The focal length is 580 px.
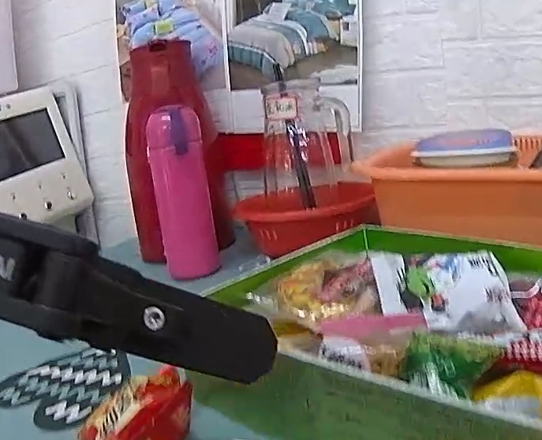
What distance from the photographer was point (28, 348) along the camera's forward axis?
551 mm

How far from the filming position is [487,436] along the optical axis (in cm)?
21.2

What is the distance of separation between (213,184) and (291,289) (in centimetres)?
36.2

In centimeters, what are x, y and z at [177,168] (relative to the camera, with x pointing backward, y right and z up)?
(-64.3, -10.4, 5.8)

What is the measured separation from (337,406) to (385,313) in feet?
0.274

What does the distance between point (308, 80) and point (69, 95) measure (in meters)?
0.472

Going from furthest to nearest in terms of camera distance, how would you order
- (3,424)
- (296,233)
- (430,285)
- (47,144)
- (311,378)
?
1. (47,144)
2. (296,233)
3. (3,424)
4. (430,285)
5. (311,378)

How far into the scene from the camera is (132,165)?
0.773 m

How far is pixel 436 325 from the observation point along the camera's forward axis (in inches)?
13.30

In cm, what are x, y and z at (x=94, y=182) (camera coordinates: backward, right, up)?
(-98.3, -30.5, 7.0)

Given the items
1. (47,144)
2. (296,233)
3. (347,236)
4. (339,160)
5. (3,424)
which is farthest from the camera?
(47,144)

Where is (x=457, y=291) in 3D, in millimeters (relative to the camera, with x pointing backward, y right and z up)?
(-344, 113, -43)

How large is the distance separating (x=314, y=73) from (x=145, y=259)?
1.072 feet

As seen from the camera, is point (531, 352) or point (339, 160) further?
point (339, 160)

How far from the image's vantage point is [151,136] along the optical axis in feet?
2.127

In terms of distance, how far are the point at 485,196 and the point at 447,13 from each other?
0.324 meters

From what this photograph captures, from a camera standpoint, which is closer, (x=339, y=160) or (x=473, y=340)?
(x=473, y=340)

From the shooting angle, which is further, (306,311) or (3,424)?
(3,424)

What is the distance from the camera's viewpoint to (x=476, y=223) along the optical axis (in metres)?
0.467

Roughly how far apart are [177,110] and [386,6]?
0.951 ft

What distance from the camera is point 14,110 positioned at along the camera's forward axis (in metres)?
0.872

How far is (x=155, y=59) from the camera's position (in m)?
0.724

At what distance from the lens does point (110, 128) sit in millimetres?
938
